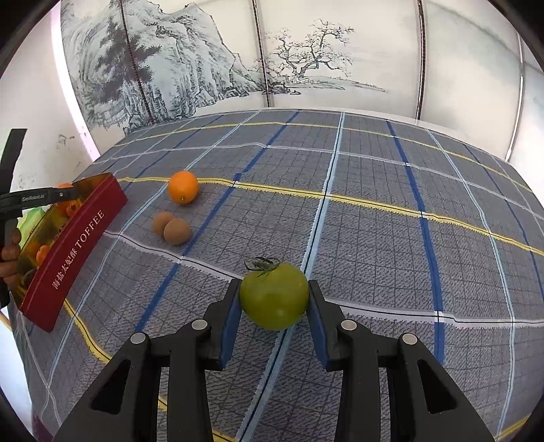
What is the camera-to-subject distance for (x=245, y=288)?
0.345 feet

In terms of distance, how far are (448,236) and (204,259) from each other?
228 mm

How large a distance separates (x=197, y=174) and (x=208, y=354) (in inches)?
9.98

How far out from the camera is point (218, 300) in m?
0.140

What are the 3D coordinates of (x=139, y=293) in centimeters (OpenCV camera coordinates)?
(-11.4, 5.4, 14.7)

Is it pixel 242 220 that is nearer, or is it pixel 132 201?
pixel 242 220

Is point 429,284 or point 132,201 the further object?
point 132,201

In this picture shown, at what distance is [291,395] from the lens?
0.301ft

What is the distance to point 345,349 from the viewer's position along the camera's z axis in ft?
0.220

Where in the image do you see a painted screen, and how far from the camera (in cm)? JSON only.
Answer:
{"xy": [238, 58], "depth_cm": 49.6}

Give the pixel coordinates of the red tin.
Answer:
[78,245]

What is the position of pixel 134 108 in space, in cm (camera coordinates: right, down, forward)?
(-58.8, -51.8, 63.4)

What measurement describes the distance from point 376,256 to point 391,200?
0.261 feet

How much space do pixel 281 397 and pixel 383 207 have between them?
184 mm

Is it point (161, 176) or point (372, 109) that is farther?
point (372, 109)

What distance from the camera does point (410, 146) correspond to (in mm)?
282

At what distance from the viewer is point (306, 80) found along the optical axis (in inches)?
20.42

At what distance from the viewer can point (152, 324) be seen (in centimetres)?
12.8

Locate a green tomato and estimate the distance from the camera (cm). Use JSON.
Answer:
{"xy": [274, 294], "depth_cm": 9.9}

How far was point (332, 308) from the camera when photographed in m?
0.092
